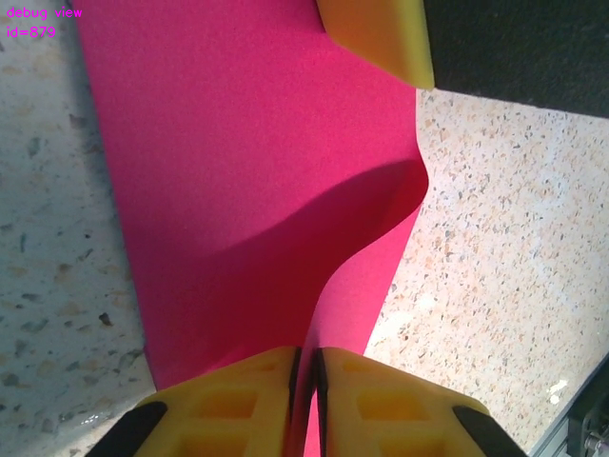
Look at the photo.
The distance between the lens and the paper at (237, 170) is 9 centimeters.
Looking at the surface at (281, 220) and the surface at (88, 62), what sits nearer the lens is the surface at (88, 62).
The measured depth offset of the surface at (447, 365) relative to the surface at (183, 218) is 8 centimeters.
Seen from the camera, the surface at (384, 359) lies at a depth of 14 centimeters.
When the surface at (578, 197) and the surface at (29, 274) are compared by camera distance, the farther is the surface at (578, 197).
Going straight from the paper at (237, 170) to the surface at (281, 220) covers 2 centimeters.
